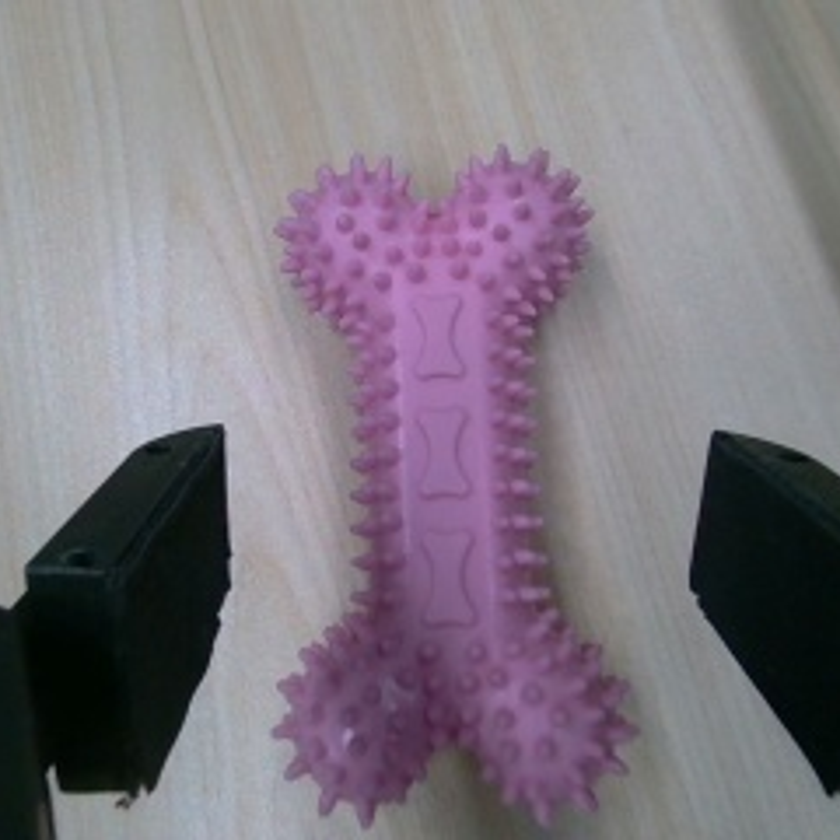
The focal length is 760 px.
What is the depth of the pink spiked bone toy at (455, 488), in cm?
13.2
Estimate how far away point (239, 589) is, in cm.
15.5
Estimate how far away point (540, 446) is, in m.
0.156
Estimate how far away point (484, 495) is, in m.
0.128
